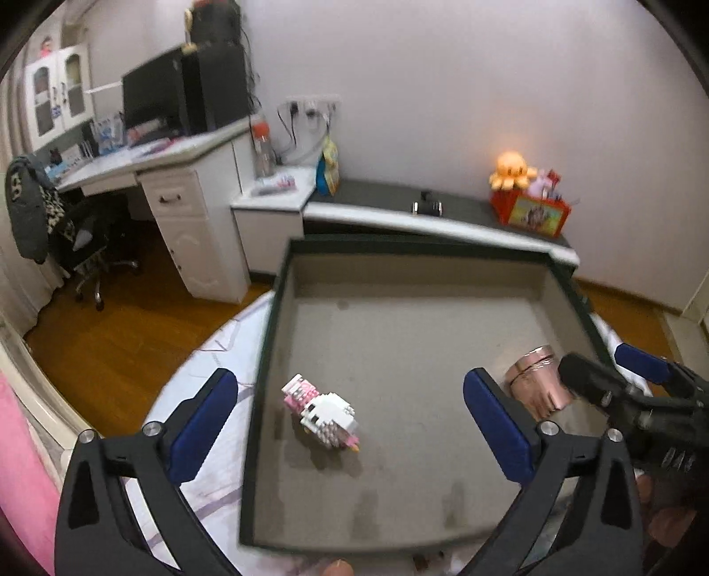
Prompt: As seen in the photo, which lies farther from the camera: pixel (x=334, y=110) or pixel (x=461, y=300)?
Response: pixel (x=334, y=110)

Prompt: Looking at this photo, what's the depth of pixel (x=122, y=348) in centimetres?
Response: 96.2

Prompt: Which sits further from the lens, pixel (x=413, y=490) or pixel (x=216, y=196)?
Response: pixel (x=216, y=196)

Prompt: What is the depth value of pixel (x=533, y=132) in centimetres?
Response: 84.1

Prompt: Pixel (x=208, y=367) — depth in centimetres?
Response: 20.3

